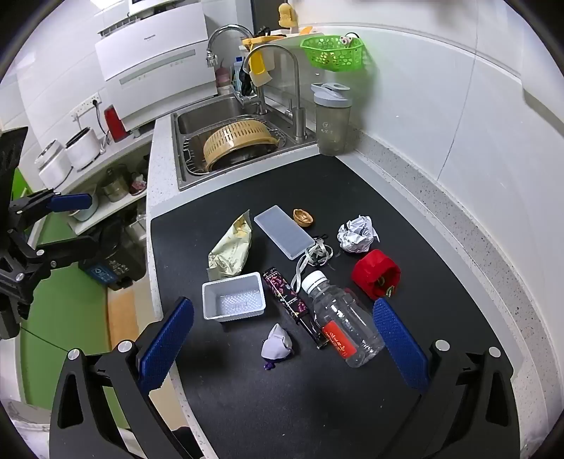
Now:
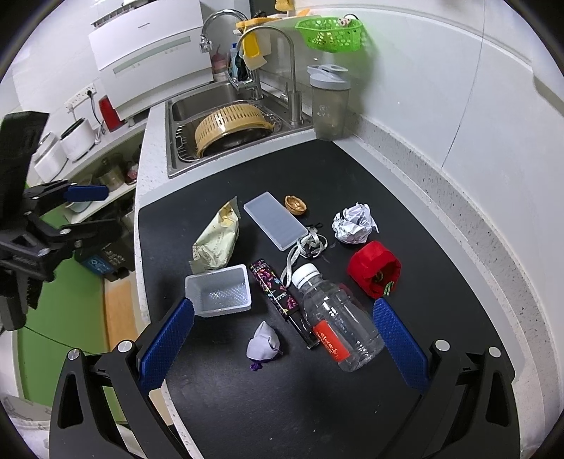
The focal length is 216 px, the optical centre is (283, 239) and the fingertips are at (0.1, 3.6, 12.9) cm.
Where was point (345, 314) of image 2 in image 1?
[351, 315]
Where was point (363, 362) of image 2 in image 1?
[368, 358]
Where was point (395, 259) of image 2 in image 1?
[395, 265]
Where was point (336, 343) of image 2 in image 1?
[344, 341]
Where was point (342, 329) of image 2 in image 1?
[348, 328]
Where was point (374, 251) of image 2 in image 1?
[376, 258]
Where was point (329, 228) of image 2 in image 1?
[334, 239]
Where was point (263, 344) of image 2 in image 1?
[277, 344]
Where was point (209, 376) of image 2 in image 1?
[224, 376]
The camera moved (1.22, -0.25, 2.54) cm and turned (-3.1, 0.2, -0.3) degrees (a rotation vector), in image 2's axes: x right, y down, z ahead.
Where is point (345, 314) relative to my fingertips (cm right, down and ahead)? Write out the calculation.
Same point in image 1: (351, 315)
Lens distortion: too large to triangulate
Depth ≈ 19.4 cm
Right of the camera ≈ 5.9 cm
Down from the camera ≈ 7.2 cm
Offset = (right, down, depth) - fingertips = (5.9, 7.2, 19.4) - (0.1, 3.6, 12.9) = (5.8, 3.6, 6.5) cm
Would closing now pinch that exact spot? no
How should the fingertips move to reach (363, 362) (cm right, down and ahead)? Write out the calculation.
Same point in image 1: (368, 358)
Lens distortion: significant, but it mostly cancels in the depth
Without the rotation = (368, 358) rotated by (3.1, -0.2, 0.3) degrees = (364, 343)
Shift in y = 343 - 362 = -19 px
Pixels from centre = 343 - 239 = 104 px
Depth = (focal length · move down - pixels from centre · move ahead) / shift = (216 · (-0.25) - 104 · 2.54) / (-19) = (-54 - 264.16) / (-19) = -318.16 / (-19) = 16.7 cm
Right of the camera ≈ 7.4 cm
Down from the camera ≈ 11.4 cm
Offset = (right, down, depth) - fingertips = (7.4, 11.4, 16.7) - (0.1, 3.6, 12.9) = (7.3, 7.8, 3.8) cm
Would closing now pinch that exact spot? no
